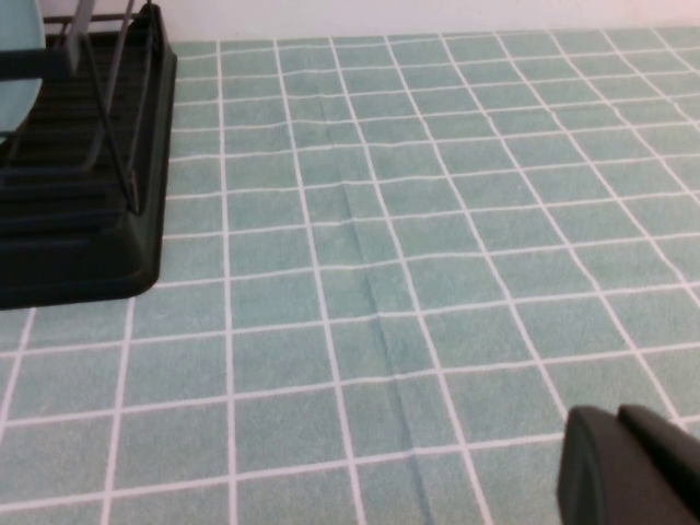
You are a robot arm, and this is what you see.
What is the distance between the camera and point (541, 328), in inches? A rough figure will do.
Maybe 14 in.
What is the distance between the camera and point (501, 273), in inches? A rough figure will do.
Maybe 15 in.
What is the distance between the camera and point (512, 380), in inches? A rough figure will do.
Maybe 13 in.
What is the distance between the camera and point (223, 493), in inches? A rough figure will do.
Maybe 11 in.
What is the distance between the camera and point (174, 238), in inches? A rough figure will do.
Maybe 15 in.
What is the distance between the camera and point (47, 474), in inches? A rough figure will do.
Maybe 11 in.
